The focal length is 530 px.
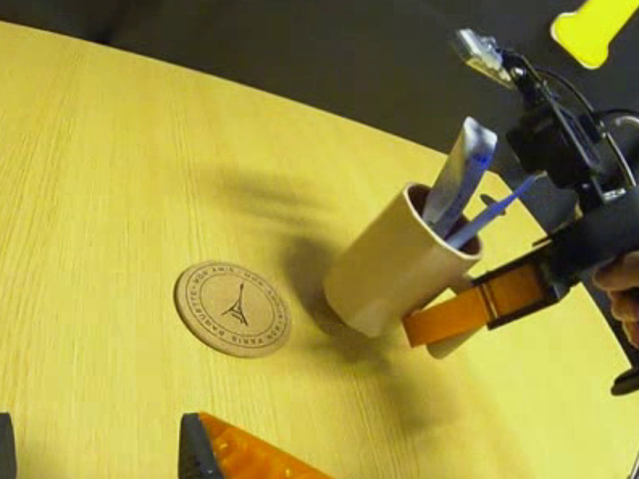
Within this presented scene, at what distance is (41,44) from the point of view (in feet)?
1.711

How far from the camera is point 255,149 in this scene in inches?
22.69

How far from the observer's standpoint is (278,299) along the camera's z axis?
40.5cm

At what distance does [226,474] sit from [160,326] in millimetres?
226

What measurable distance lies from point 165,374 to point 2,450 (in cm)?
19.4

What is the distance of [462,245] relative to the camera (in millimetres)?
375

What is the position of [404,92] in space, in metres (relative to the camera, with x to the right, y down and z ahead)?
(0.143, -0.244, 0.766)

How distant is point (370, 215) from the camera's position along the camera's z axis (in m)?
0.593

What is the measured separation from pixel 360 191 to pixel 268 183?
0.139 metres

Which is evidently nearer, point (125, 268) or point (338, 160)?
point (125, 268)

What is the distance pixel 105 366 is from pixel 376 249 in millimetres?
213

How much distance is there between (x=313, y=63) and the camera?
27.11 inches

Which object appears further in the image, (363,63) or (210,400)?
(363,63)

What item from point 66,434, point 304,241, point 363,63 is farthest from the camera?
point 363,63

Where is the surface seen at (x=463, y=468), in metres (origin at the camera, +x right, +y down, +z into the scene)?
(0.136, 0.204, 0.376)

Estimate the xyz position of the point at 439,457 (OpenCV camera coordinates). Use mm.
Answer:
(111, 188, 372)

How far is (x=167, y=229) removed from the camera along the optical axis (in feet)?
1.307

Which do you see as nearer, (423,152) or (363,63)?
(363,63)

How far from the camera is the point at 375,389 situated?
39.1 cm

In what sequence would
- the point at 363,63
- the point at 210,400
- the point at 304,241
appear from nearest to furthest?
the point at 210,400
the point at 304,241
the point at 363,63

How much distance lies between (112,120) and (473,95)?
57.5 centimetres

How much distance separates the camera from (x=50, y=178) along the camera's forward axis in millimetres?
368

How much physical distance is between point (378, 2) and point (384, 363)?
500mm
